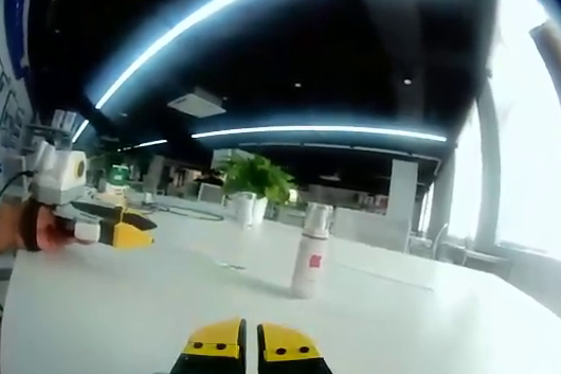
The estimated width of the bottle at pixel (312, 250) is 0.035 meters.
